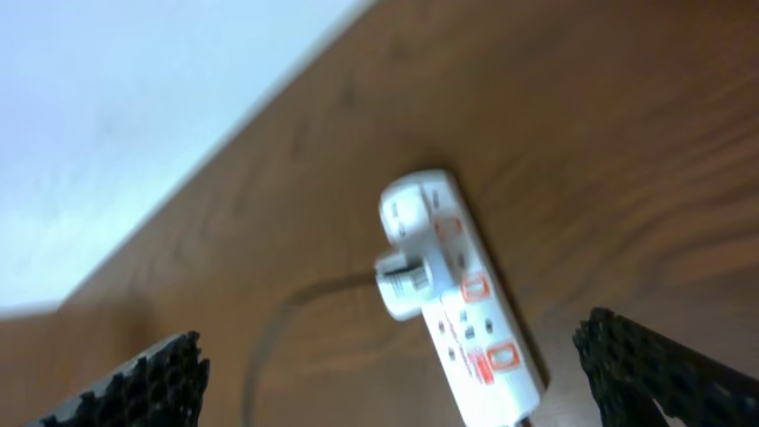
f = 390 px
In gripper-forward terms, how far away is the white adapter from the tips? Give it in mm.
170 millimetres
